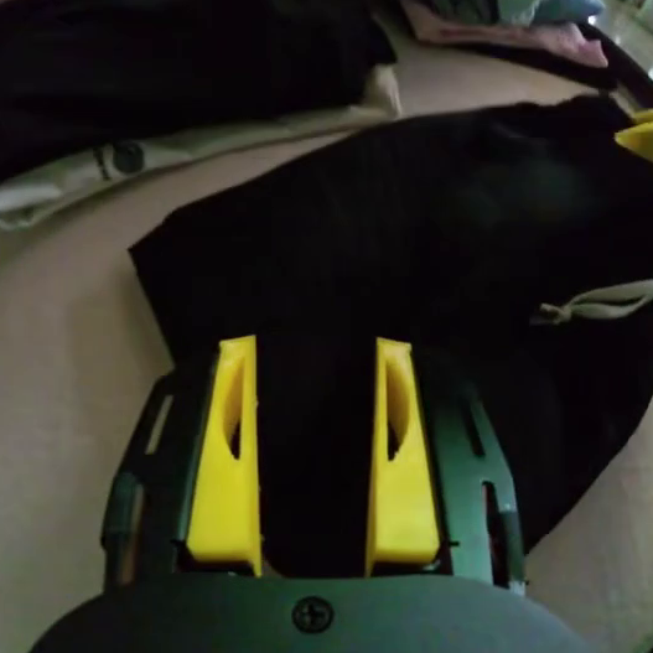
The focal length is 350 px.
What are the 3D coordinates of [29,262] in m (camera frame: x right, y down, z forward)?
(-0.237, -0.055, 0.214)

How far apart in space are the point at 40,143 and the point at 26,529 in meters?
0.269

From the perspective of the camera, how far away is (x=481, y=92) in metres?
0.295

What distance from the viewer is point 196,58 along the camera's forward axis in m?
0.194

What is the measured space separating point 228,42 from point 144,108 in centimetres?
7.6

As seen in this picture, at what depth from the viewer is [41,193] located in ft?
0.620

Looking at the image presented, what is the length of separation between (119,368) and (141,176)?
15.2cm

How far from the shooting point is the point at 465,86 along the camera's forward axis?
29.6 centimetres

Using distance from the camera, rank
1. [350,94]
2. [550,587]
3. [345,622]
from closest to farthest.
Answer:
1. [345,622]
2. [550,587]
3. [350,94]

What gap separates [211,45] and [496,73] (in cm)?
30.8

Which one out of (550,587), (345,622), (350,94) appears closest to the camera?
(345,622)

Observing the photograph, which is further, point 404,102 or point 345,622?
point 404,102

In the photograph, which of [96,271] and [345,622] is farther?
[96,271]

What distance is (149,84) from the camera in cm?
18.9

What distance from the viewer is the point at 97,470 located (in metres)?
0.179

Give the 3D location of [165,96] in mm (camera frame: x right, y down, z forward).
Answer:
(-110, -162, 196)

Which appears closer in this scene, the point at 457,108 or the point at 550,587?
the point at 550,587

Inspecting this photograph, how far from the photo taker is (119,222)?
0.746ft

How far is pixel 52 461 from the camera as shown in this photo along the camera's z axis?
0.579 feet

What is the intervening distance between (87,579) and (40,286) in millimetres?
213

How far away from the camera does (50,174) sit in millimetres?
188

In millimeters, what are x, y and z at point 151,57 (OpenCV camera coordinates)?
(-121, -192, 184)

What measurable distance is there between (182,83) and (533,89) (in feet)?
1.215
